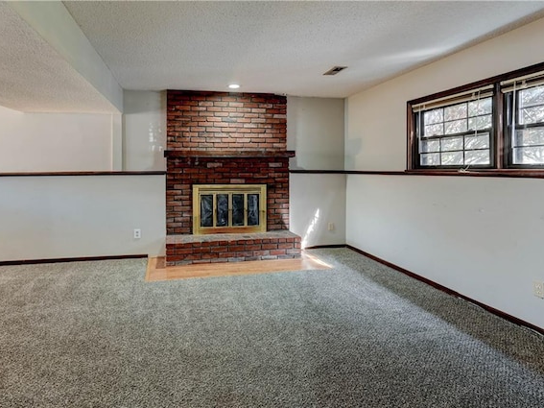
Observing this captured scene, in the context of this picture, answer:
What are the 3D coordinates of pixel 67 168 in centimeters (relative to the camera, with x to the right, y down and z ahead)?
(-251, -44, 456)

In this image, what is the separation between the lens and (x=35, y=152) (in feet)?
14.7

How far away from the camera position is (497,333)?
2.64 metres

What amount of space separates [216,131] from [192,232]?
4.60 feet

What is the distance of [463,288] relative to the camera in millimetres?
3343

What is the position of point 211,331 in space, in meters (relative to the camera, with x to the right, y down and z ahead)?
(-0.42, 0.89, 2.60)

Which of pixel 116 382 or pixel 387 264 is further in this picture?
pixel 387 264

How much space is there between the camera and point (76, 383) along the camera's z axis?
6.42 feet

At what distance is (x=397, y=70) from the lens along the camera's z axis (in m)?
4.00

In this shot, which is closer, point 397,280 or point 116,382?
point 116,382

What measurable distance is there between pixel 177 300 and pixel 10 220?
2663 mm

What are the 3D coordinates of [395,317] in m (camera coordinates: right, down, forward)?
(0.94, 0.86, 2.88)

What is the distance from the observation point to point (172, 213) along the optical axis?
4.91 meters

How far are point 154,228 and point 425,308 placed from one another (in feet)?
10.9

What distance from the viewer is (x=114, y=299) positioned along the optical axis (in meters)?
3.25

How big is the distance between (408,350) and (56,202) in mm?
4195

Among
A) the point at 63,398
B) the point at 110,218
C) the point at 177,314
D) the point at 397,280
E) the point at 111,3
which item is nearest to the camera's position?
the point at 63,398

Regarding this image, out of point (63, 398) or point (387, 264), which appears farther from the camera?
point (387, 264)

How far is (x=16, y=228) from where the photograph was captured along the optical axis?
14.5 feet

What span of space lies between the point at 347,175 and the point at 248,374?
3862 millimetres

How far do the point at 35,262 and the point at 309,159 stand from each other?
377cm

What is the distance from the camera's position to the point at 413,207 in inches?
158

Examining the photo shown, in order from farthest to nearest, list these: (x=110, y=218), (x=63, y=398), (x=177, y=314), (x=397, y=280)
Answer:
(x=110, y=218), (x=397, y=280), (x=177, y=314), (x=63, y=398)
